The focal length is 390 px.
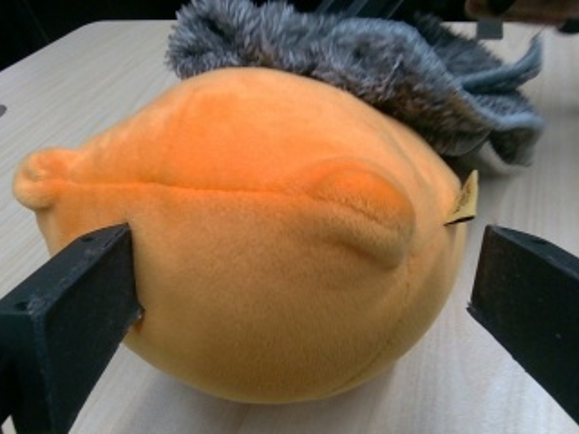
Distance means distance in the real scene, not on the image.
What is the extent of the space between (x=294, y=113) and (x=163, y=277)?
0.152 feet

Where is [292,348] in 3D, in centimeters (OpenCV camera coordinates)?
(0.0, 3.0, 9.0)

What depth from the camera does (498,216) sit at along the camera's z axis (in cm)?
20.6

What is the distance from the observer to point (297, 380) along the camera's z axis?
0.09 m

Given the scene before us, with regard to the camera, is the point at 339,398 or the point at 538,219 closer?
the point at 339,398

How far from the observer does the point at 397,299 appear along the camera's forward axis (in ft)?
0.29

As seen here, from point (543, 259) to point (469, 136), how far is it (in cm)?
8.7

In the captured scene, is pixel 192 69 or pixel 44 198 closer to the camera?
pixel 44 198

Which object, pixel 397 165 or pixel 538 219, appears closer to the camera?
pixel 397 165

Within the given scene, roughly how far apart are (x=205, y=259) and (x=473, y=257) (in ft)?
0.49

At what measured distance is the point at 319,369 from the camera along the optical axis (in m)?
0.09

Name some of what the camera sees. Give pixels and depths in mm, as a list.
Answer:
- small tan tag [462, 199]: 104 mm
- plush [248, 245]: 79 mm

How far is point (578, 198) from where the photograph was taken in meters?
0.21

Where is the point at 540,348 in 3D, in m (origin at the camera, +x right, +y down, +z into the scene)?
(0.049, 0.026, 0.078)

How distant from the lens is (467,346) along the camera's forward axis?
15.9 centimetres

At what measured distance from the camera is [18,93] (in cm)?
39.0

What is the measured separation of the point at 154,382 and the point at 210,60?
5.15 inches

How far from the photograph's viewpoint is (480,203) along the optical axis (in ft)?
0.70
